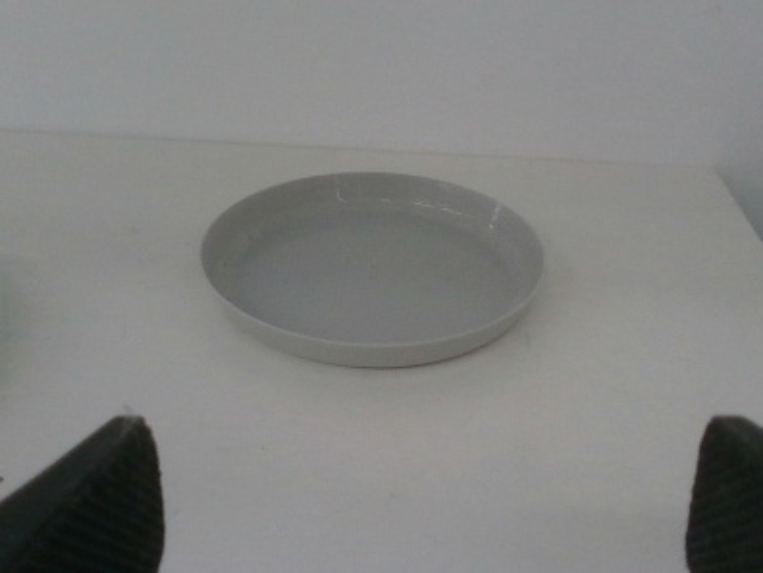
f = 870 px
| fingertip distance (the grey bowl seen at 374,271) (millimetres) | 356 |
